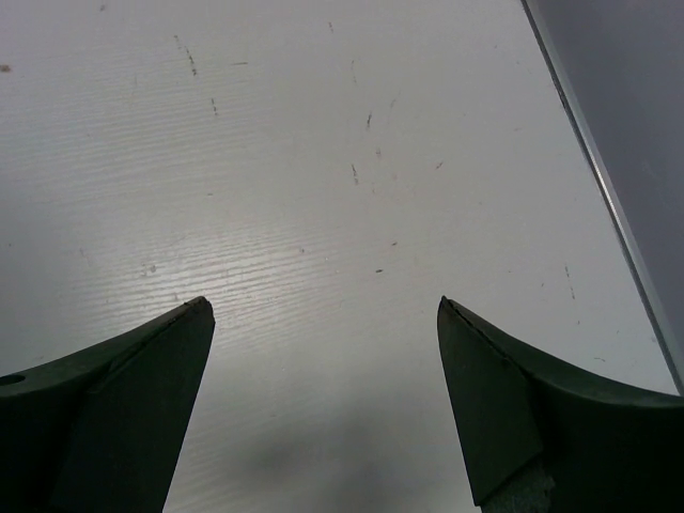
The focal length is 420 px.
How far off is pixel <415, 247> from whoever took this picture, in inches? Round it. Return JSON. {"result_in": 11}
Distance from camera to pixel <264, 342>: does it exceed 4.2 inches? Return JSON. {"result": true}
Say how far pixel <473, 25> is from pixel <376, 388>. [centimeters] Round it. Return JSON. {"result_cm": 29}
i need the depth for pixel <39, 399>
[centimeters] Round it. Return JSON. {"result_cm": 6}
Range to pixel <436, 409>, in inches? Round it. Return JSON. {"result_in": 10}
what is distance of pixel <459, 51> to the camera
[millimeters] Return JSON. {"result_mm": 327}
